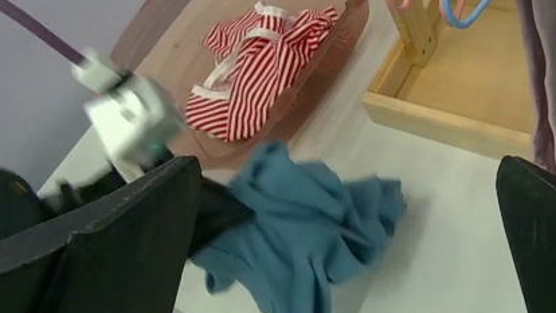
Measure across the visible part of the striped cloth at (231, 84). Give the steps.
Real size ≈ 20.1 cm
Edges: (200, 130), (284, 11)
Size in the image = √((284 - 200)² + (130 - 11)²) = 146 px
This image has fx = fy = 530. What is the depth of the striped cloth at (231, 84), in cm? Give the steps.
Depth = focal length · real size / size in the image = 530 · 20.1 / 146 = 73.0 cm
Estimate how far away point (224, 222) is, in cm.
41.8
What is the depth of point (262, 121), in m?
0.685
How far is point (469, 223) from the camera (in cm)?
57.7
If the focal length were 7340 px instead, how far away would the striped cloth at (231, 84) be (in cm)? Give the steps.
Depth = focal length · real size / size in the image = 7340 · 20.1 / 146 = 1010.5 cm
